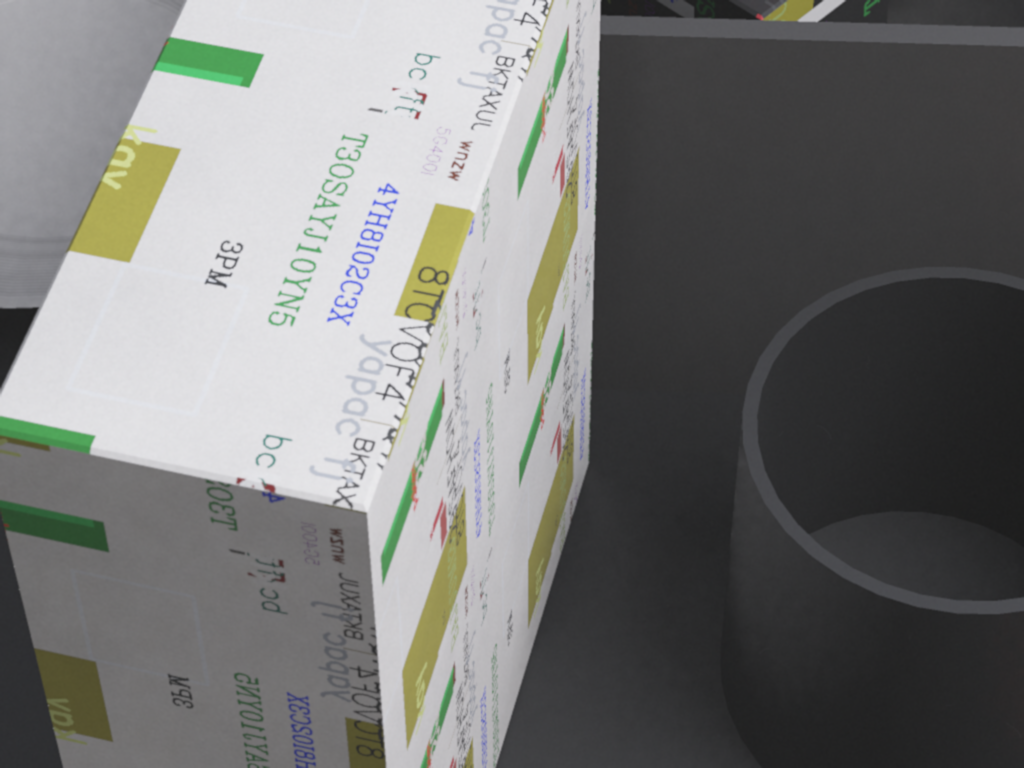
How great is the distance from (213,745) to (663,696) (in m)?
0.16

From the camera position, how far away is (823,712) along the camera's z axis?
0.60 metres

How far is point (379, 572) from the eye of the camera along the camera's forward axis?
0.47 metres

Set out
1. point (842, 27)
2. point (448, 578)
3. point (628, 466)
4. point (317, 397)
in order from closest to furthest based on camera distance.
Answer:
1. point (317, 397)
2. point (448, 578)
3. point (842, 27)
4. point (628, 466)

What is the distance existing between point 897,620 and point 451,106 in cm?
14.2

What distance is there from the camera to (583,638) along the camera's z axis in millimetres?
657

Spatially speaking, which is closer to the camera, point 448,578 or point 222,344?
point 222,344

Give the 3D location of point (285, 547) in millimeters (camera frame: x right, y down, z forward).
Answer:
(-36, 26, 460)

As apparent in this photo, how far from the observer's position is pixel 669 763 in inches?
25.05

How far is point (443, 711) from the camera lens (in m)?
0.55

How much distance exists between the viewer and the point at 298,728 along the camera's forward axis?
50.3 centimetres

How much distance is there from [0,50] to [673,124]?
224 mm

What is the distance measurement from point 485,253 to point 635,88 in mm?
129

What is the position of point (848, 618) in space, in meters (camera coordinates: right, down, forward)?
(0.066, 0.046, 0.569)

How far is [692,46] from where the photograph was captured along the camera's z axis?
1.999 ft

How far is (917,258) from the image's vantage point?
659mm

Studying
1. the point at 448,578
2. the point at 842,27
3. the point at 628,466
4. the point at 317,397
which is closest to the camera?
the point at 317,397

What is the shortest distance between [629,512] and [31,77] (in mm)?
208

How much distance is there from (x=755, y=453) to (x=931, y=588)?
0.324ft

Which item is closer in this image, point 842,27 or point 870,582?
point 870,582

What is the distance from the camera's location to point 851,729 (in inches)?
23.52

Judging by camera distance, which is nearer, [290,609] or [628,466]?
[290,609]

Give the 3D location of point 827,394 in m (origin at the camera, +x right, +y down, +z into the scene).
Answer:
(0.069, 0.002, 0.629)
